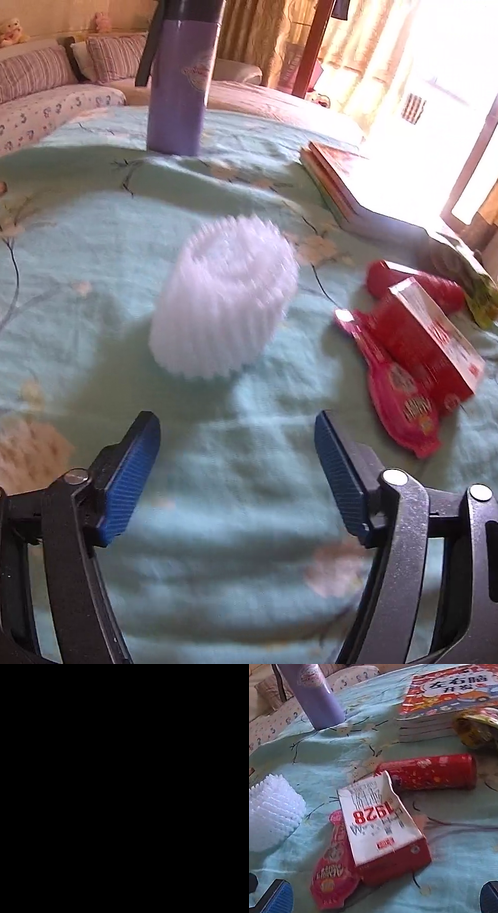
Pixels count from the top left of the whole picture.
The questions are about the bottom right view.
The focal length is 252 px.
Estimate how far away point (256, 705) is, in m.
1.78
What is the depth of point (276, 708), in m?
1.73
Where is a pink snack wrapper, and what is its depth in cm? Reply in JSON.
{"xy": [332, 874], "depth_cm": 17.9}
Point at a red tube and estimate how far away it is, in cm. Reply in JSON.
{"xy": [430, 773], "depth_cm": 20.6}
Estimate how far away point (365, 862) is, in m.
0.15
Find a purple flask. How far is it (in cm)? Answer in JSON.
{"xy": [307, 683], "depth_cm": 37.3}
